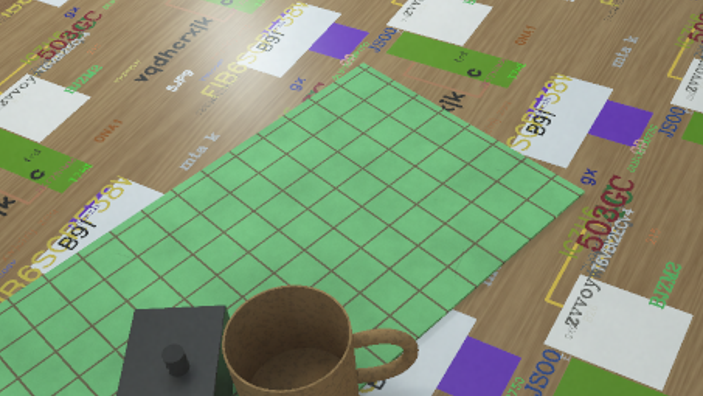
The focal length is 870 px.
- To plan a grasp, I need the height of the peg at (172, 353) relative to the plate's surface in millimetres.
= 17
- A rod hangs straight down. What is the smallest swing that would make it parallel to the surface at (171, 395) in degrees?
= 90
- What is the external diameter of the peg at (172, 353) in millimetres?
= 14
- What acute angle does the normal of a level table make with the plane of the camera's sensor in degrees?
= 46
